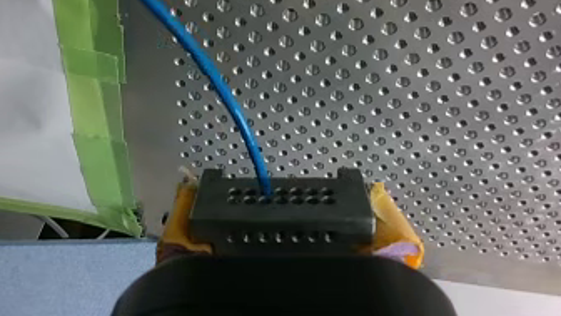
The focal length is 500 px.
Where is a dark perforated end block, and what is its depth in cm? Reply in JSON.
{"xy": [313, 219], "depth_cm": 10.9}
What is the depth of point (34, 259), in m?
0.514
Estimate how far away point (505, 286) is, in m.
0.523
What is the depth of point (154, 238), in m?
0.522
